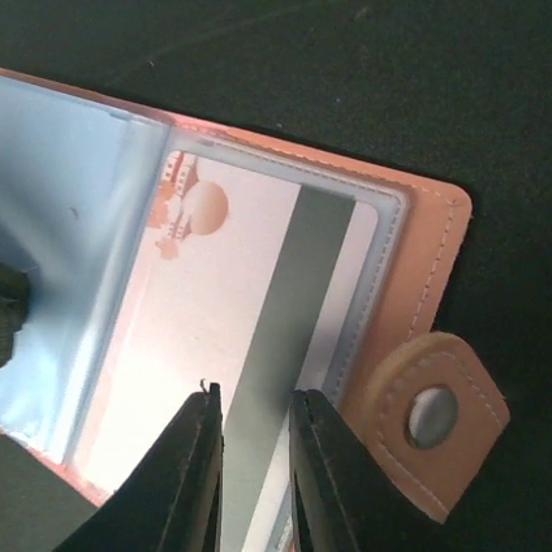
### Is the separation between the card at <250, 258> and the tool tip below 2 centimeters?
nope

